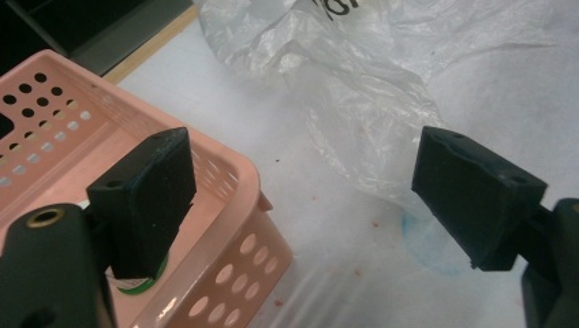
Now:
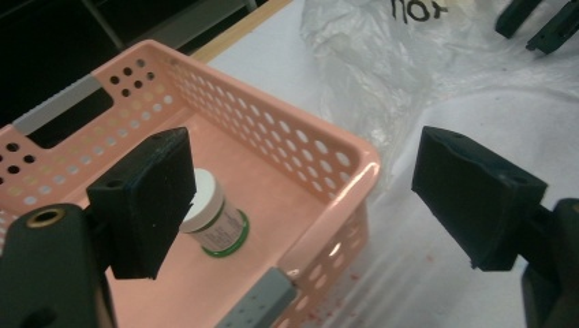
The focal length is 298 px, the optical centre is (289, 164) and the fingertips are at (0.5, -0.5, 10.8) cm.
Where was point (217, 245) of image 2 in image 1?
[128, 283]
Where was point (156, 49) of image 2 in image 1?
[56, 62]
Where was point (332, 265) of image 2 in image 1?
[244, 297]
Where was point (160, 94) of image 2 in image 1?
[74, 111]
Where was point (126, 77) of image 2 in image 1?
[24, 94]
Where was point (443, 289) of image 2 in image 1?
[371, 307]
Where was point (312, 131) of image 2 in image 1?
[204, 153]
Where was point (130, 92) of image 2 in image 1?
[34, 111]
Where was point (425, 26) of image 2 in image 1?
[350, 18]
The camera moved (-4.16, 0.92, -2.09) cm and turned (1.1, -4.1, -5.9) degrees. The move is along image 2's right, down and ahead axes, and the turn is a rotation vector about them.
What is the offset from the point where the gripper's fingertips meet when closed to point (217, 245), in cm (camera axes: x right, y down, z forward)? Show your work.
Same point in image 1: (128, 283)
Lens distortion: small
Without the rotation = (128, 283) rotated by (-1.1, 4.1, 5.9) degrees = (142, 270)
Disparity in x = 142 - 217 = -75 px
Pixels from centre = 142 - 289 = -147 px
Depth = (focal length * move right - pixels from centre * move ahead) / disparity = (298 * (-4.16) - (-147) * (-2.09)) / (-75) = (-1239.68 - 307.23) / (-75) = -1546.91 / (-75) = 20.6 cm
Right of the camera = (x - centre x) * depth / focal length = (217 - 289) * 20.6 / 298 = -5.0 cm
Down from the camera = (y - centre y) * depth / focal length = (245 - 164) * 20.6 / 298 = 5.6 cm
From the fingertips = (right, down, depth) - fingertips = (-5.0, 5.6, 20.6) - (0.5, -0.5, 10.8) = (-5.5, 6.1, 9.8) cm
Between the fingers? no
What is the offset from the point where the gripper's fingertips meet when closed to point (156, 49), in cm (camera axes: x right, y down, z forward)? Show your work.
Same point in image 1: (56, 62)
Lens distortion: small
Without the rotation = (56, 62) rotated by (-1.1, 4.1, 5.9) degrees = (100, 52)
Disparity in x = 100 - 156 = -56 px
Pixels from centre = 100 - 289 = -189 px
Depth = (focal length * move right - pixels from centre * move ahead) / disparity = (298 * (-4.16) - (-189) * (-2.09)) / (-56) = (-1239.68 - 395.01) / (-56) = -1634.69 / (-56) = 29.2 cm
Right of the camera ~ -13.3 cm
Down from the camera ~ -11.4 cm
From the fingertips = (right, down, depth) - fingertips = (-13.3, -11.4, 29.2) - (0.5, -0.5, 10.8) = (-13.8, -10.9, 18.4) cm
Between the fingers? no
